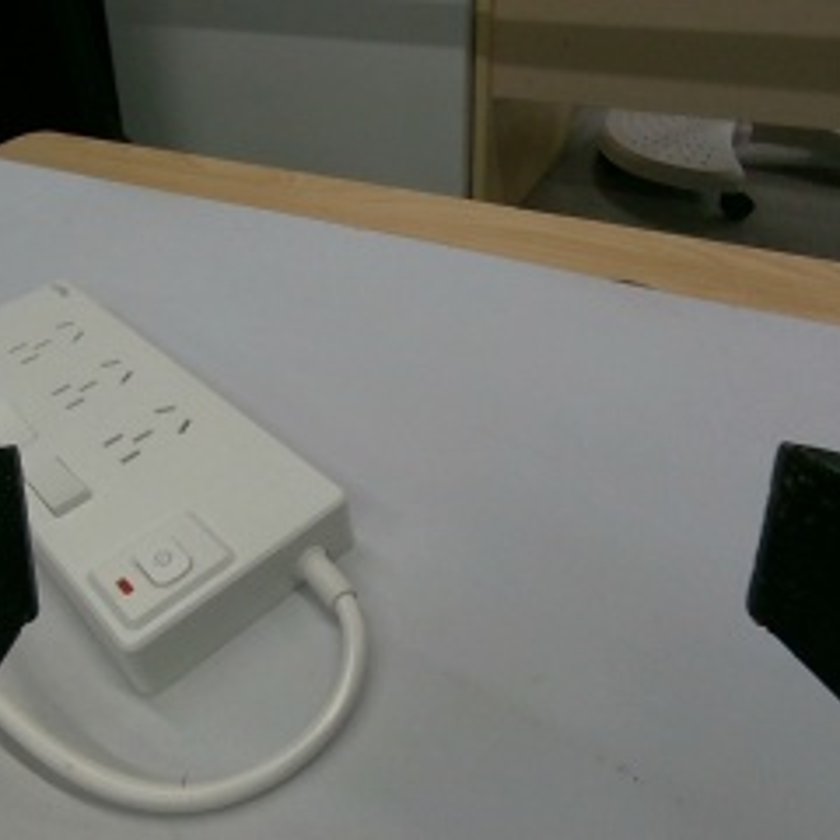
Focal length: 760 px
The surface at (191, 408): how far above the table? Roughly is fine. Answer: It's 24 millimeters up.
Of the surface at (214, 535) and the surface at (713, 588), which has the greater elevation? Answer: It's the surface at (214, 535).
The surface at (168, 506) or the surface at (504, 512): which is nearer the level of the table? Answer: It's the surface at (504, 512).
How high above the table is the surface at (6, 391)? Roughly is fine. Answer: It's 24 millimeters up.
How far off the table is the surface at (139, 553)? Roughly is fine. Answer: Its height is 26 millimeters.
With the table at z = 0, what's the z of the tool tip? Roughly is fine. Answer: I'd estimate 127 millimeters.
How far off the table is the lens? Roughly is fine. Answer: It's 205 millimeters up.
